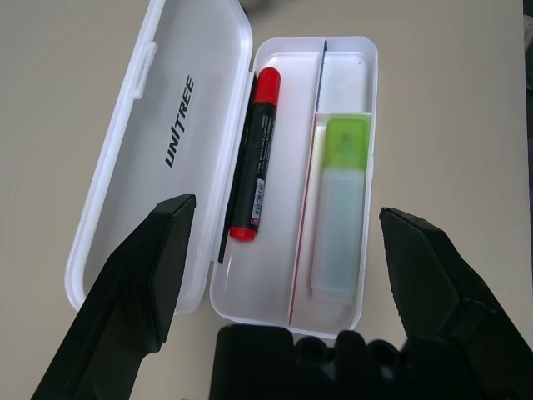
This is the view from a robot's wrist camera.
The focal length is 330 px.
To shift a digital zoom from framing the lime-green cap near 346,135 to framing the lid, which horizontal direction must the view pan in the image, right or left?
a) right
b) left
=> b
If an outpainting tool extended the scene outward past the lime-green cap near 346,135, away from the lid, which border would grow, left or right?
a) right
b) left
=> a
